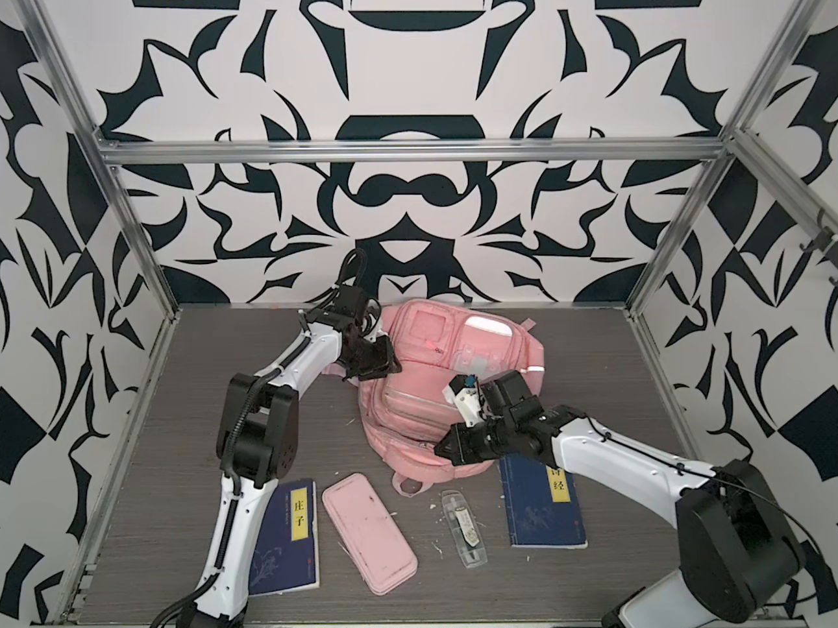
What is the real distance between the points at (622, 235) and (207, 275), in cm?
99.5
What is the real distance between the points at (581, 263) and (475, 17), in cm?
61.4
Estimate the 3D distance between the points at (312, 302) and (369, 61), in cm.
58.7
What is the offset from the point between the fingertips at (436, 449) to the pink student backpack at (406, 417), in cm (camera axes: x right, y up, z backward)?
-4.8, 4.6, -9.8
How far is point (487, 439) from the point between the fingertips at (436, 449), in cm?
14.1
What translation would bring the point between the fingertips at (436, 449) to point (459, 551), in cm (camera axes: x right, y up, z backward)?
3.8, -17.1, 2.6
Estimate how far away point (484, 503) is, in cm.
91.6
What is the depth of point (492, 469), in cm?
96.1
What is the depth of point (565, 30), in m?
0.81
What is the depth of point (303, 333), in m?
0.76
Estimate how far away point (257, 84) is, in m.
0.88
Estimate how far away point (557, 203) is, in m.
1.06
